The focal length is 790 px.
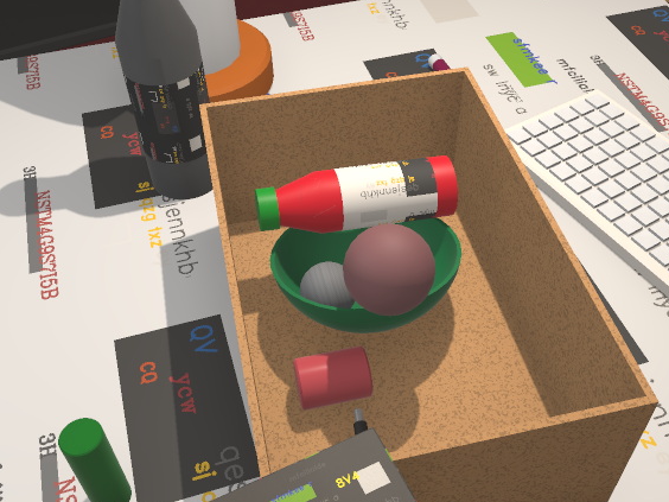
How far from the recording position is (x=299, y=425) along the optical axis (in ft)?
1.702

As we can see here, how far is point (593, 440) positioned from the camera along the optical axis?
404 mm

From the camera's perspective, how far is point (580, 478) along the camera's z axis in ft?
1.429

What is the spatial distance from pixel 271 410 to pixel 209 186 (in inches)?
8.98

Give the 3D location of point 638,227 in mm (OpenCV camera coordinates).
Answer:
(240, -19, 614)

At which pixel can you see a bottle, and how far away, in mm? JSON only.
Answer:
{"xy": [361, 196], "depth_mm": 546}

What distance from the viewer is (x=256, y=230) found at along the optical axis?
642 millimetres

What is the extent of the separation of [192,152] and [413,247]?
0.251 m

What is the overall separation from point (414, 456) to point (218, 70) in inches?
18.75

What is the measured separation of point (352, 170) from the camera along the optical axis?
55.5cm

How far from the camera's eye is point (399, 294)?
46.1 cm

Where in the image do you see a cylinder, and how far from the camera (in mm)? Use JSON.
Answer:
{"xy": [95, 465], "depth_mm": 443}

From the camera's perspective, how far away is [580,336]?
0.458 meters

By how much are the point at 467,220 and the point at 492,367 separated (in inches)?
5.61

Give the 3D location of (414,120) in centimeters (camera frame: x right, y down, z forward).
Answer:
(6.2, -10.1, 61.0)

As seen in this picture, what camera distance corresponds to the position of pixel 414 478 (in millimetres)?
390
